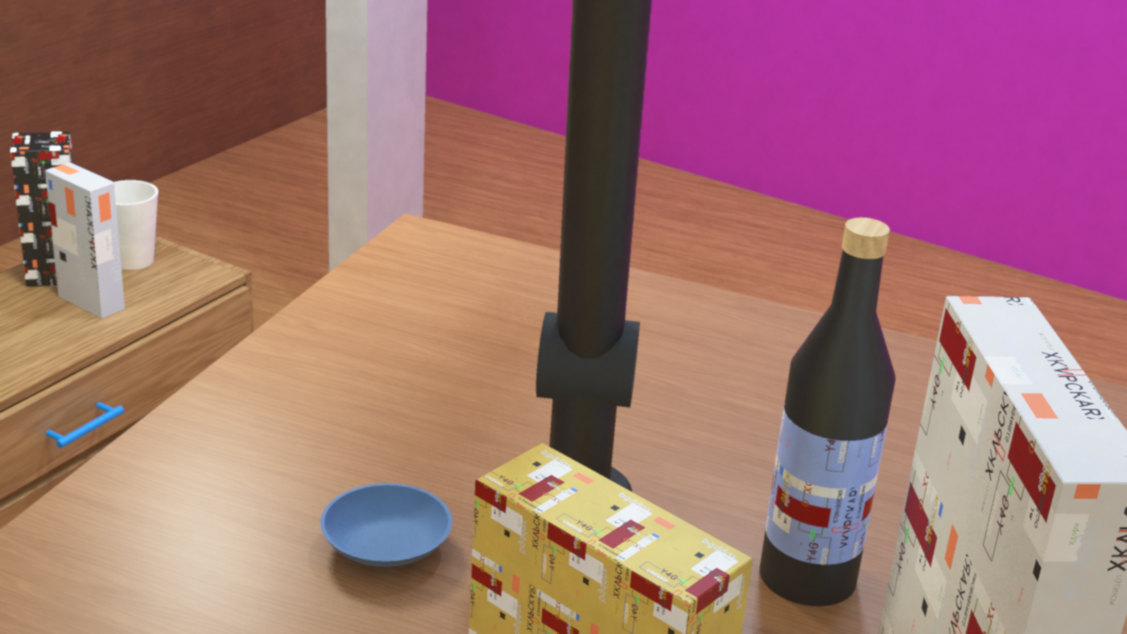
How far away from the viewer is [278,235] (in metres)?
3.745

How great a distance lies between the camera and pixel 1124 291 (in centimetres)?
370.9

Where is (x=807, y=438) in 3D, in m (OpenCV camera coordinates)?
(0.175, 0.087, 1.119)

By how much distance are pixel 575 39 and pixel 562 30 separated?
3334mm

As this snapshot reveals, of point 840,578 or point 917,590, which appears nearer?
point 917,590

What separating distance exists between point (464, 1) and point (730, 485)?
330.8 centimetres

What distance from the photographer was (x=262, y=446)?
1.324m

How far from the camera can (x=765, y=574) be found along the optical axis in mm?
1197

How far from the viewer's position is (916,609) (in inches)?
41.19

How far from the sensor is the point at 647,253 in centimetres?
378.4

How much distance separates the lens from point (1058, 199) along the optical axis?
3711mm

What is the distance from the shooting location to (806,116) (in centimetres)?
398.5

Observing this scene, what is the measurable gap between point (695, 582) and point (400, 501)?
1.430 ft

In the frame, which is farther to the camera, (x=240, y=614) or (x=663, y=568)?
(x=240, y=614)

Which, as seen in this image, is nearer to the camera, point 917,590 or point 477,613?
point 477,613

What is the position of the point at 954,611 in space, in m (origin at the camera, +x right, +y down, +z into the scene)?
(0.245, 0.184, 0.974)

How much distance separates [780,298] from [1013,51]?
796mm
